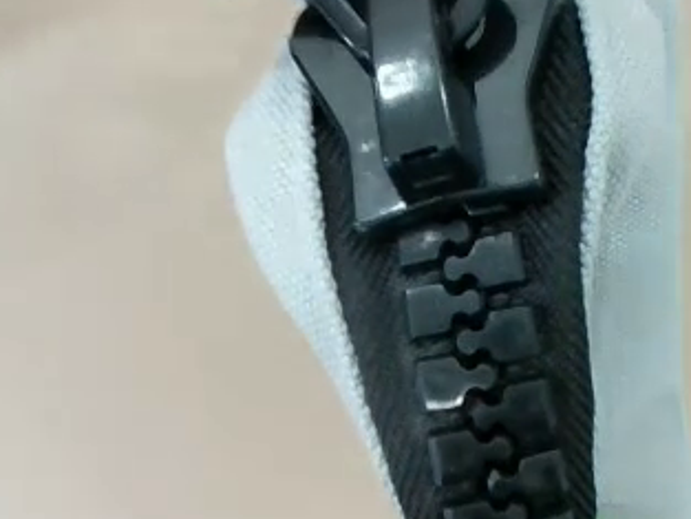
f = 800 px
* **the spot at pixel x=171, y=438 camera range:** 43.1 centimeters
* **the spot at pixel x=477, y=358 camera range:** 8.5 centimeters
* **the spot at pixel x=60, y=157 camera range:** 40.9 centimeters
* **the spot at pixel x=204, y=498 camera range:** 43.5 centimeters
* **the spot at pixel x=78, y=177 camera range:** 40.9 centimeters
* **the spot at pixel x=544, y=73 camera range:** 9.0 centimeters
